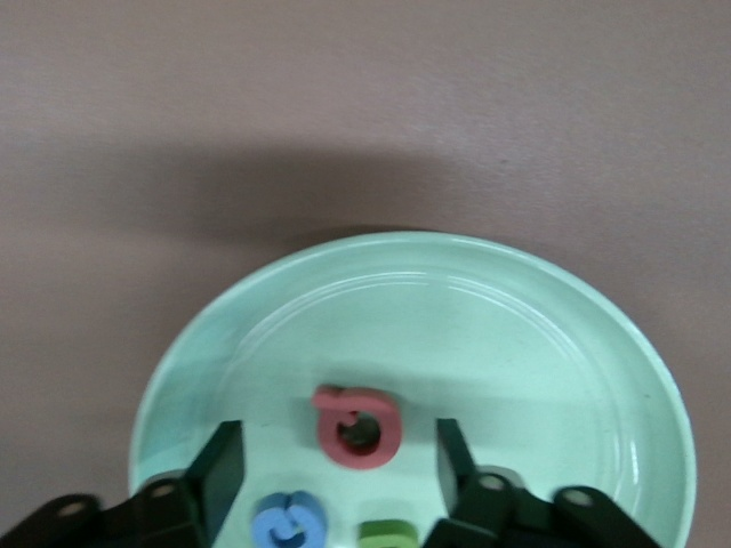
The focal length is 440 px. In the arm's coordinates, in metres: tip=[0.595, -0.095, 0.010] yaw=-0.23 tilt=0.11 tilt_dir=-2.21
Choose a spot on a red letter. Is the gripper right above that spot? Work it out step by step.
Red letter: pixel (356, 426)
Spot straight below the gripper: (340, 429)
Error right in the image ≈ 0.005 m
Error up in the image ≈ -0.001 m
Image right, in the arm's axes = (cos(yaw), sin(yaw)) = (cos(-0.23), sin(-0.23)) = (0.974, -0.228)
Image up, in the arm's axes = (-sin(yaw), cos(yaw)) = (0.228, 0.974)
Move = error right × image right + error up × image up = 0.005 × (0.974, -0.228) + (-0.001) × (0.228, 0.974) = (0.005, -0.002) m
Target = tip + move = (0.595, -0.095) + (0.005, -0.002) = (0.600, -0.097) m
Distance to move = √(0.005² + (-0.002)²) = 0.005 m
Lined up (within 0.02 m)? 0.005 < 0.02, so yes
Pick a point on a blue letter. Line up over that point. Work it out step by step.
Blue letter: pixel (288, 524)
Spot straight below the gripper: (340, 429)
Error right in the image ≈ -0.023 m
Error up in the image ≈ -0.043 m
Image right, in the arm's axes = (cos(yaw), sin(yaw)) = (cos(-0.23), sin(-0.23)) = (0.974, -0.228)
Image up, in the arm's axes = (-sin(yaw), cos(yaw)) = (0.228, 0.974)
Move = error right × image right + error up × image up = -0.023 × (0.974, -0.228) + (-0.043) × (0.228, 0.974) = (-0.032, -0.037) m
Target = tip + move = (0.595, -0.095) + (-0.032, -0.037) = (0.563, -0.132) m
Distance to move = √((-0.032)² + (-0.037)²) = 0.049 m
Lined up to begin with (within 0.02 m)? 0.049 ≥ 0.02, so no
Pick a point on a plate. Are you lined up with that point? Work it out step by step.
Plate: pixel (548, 309)
Spot straight below the gripper: (340, 429)
Error right in the image ≈ 0.074 m
Error up in the image ≈ 0.048 m
Image right, in the arm's axes = (cos(yaw), sin(yaw)) = (cos(-0.23), sin(-0.23)) = (0.974, -0.228)
Image up, in the arm's axes = (-sin(yaw), cos(yaw)) = (0.228, 0.974)
Move = error right × image right + error up × image up = 0.074 × (0.974, -0.228) + 0.048 × (0.228, 0.974) = (0.083, 0.030) m
Target = tip + move = (0.595, -0.095) + (0.083, 0.030) = (0.678, -0.065) m
Distance to move = √(0.083² + 0.030²) = 0.088 m
Lined up (within 0.02 m)? 0.088 ≥ 0.02, so no
